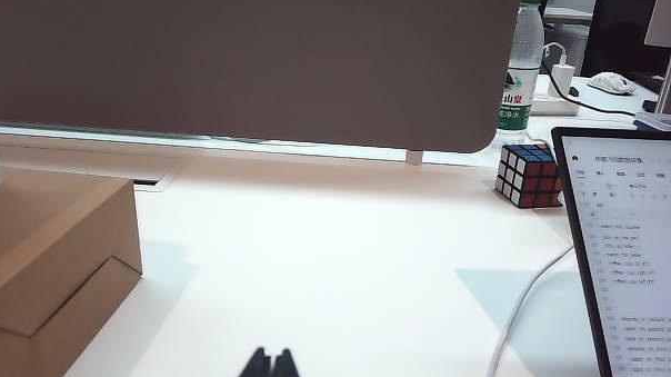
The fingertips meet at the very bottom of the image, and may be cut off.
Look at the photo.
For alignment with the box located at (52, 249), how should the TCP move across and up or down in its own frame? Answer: 0.152 m to the left / 0.111 m down.
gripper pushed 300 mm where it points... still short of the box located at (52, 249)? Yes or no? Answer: No.
